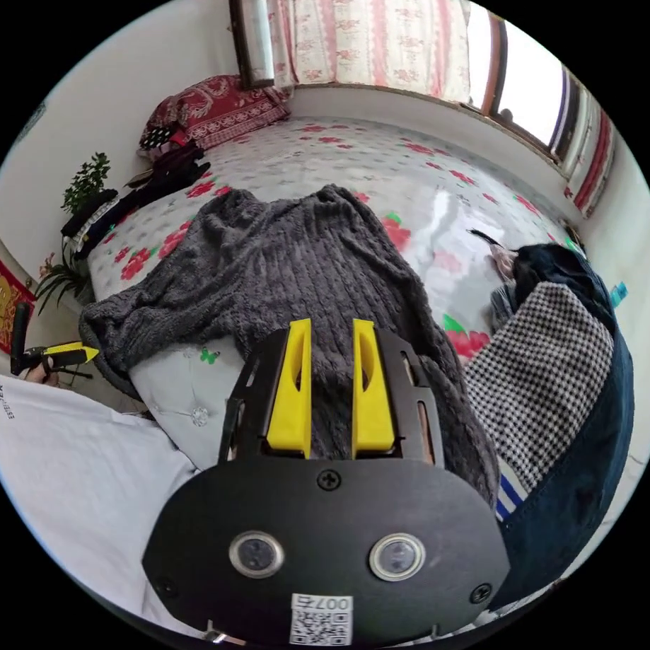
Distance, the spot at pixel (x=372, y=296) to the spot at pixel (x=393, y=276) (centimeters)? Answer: approximately 6.4 cm
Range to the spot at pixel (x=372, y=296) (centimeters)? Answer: approximately 41.0 cm
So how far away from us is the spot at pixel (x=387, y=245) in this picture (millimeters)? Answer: approximately 456 mm
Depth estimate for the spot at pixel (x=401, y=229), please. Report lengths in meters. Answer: approximately 0.557 m
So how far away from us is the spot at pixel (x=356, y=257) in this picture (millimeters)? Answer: approximately 455 mm
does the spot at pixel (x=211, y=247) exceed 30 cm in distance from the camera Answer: yes
